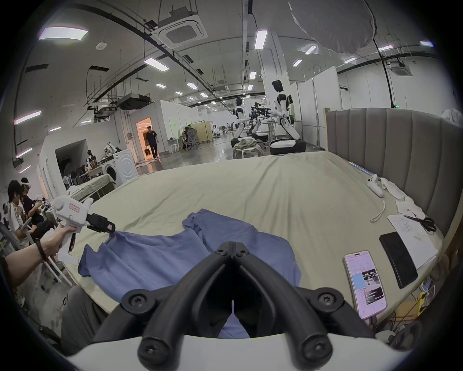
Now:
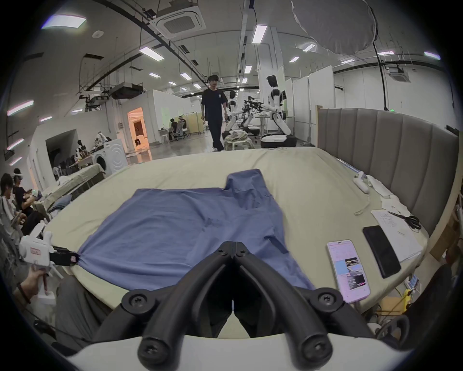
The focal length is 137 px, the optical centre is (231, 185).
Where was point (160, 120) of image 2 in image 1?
[169, 130]
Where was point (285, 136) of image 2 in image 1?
[294, 141]
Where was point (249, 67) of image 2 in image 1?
[254, 73]
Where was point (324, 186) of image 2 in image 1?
[337, 191]
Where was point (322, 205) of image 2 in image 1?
[336, 212]
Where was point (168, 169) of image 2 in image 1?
[177, 178]
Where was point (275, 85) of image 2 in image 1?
[281, 89]
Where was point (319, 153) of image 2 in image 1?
[330, 156]
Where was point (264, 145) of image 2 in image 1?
[273, 151]
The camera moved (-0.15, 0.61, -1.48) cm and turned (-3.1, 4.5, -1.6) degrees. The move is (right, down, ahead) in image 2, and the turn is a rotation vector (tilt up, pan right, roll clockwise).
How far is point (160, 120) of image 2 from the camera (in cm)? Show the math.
Match in image 1: (169, 130)
Lens distortion: too large to triangulate
Depth ≈ 621.3 cm
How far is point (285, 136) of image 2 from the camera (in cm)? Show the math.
Match in image 1: (294, 141)
Lens distortion: too large to triangulate
Depth ≈ 237.6 cm
